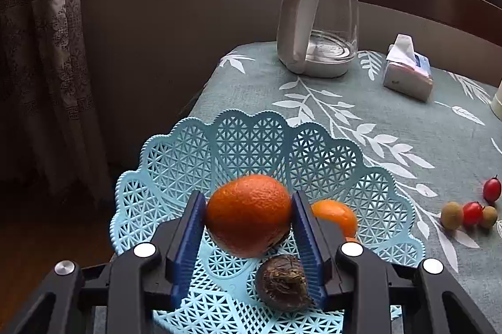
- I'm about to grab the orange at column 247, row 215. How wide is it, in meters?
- 0.038 meters
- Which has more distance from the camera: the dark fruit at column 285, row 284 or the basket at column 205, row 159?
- the basket
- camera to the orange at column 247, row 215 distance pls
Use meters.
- 0.104 meters
